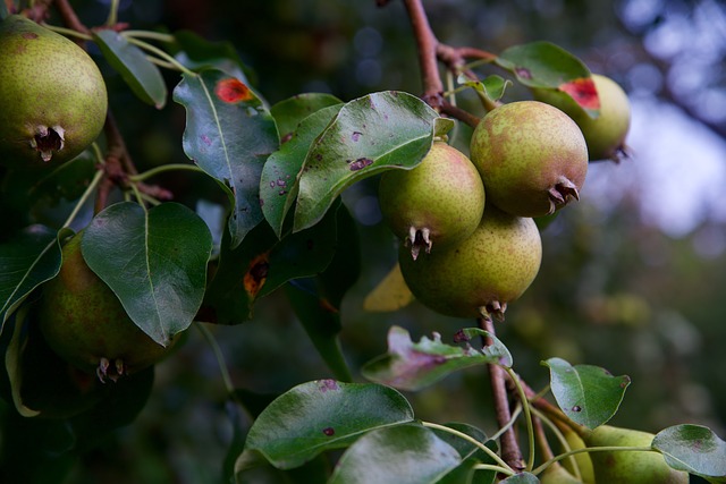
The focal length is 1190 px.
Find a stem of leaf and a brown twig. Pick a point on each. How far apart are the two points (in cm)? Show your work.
Stem of leaf: pixel (591, 450), depth ≈ 50.2 cm
Brown twig: pixel (503, 407), depth ≈ 51.6 cm
Offset in the image plane ≈ 3.9 cm
Depth offset = 51.6 - 50.2 = 1.4 cm
Straight-line distance = √(offset in the image plane² + depth offset²) = √(3.9² + 1.4²) = 4.1 cm
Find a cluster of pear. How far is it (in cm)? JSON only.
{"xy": [495, 198], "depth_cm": 50.0}
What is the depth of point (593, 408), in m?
0.487
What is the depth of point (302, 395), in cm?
47.2
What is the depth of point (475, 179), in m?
0.488
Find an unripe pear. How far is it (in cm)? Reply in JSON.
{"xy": [92, 322], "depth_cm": 49.0}
